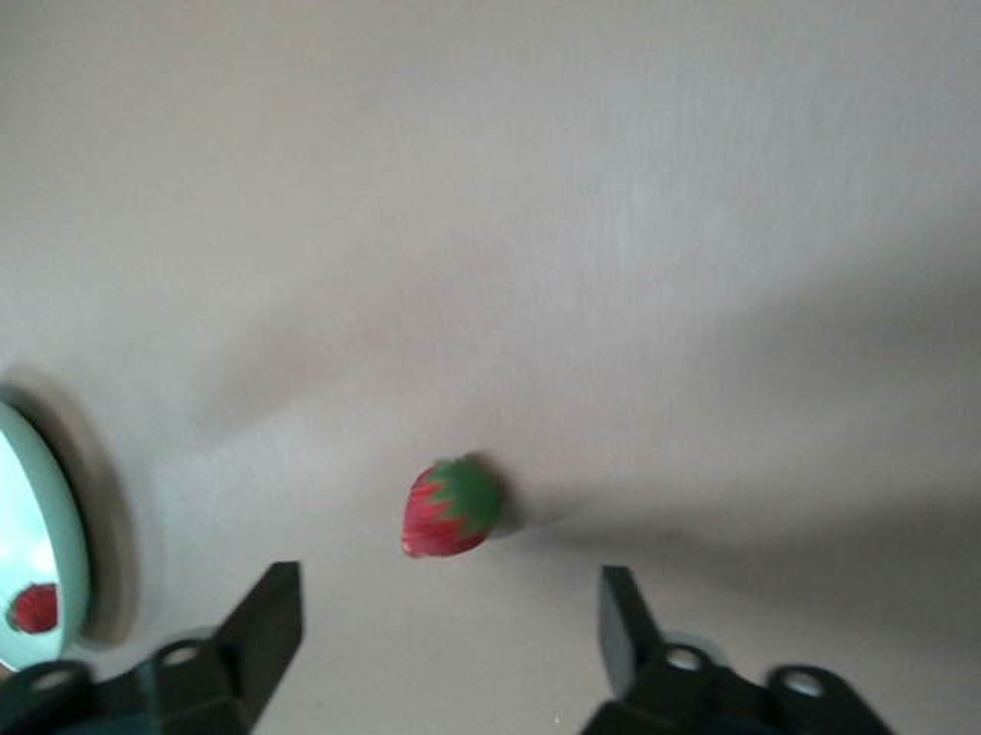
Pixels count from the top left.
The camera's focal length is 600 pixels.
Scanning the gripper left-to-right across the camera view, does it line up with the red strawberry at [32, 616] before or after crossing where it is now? Before.
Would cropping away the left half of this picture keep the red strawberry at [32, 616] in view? No.
